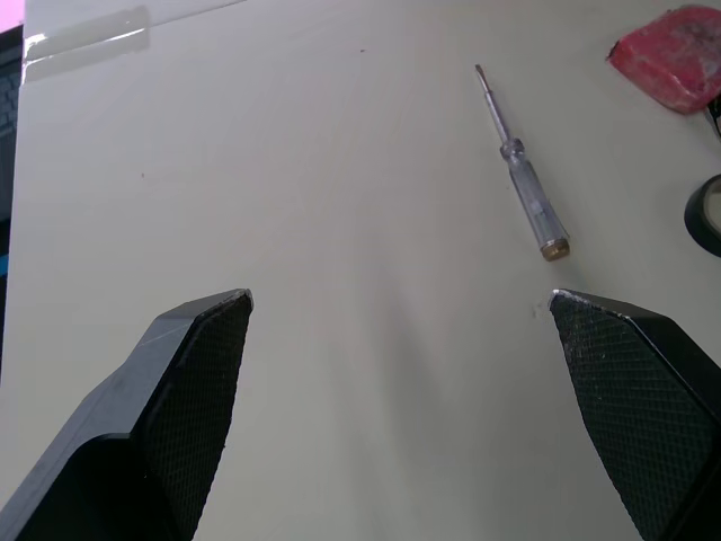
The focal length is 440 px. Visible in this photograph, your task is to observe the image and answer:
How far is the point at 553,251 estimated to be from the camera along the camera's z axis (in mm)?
200

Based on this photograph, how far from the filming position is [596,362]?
84 mm

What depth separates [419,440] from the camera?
0.18m

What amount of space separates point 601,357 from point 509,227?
0.456ft

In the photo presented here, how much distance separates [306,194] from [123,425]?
19.0 cm

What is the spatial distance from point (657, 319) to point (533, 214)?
0.14 m

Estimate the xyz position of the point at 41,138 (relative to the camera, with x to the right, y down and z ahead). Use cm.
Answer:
(-20.8, -8.5, 28.5)

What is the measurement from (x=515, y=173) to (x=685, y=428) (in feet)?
0.59

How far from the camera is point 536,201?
0.695 ft

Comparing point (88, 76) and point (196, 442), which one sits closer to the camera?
point (196, 442)

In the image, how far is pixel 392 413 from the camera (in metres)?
0.18

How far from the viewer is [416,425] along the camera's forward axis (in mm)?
180

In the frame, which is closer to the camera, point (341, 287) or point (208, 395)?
point (208, 395)

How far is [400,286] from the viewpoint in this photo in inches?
8.17

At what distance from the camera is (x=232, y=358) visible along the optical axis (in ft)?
0.29

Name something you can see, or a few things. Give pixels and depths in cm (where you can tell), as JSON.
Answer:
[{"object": "tape roll", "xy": [705, 214]}, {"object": "tape measure", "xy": [667, 68], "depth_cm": 23.0}]

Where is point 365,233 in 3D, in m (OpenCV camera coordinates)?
(0.002, -0.017, 0.221)

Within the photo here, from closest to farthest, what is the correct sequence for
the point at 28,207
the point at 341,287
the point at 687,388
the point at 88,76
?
1. the point at 687,388
2. the point at 341,287
3. the point at 28,207
4. the point at 88,76
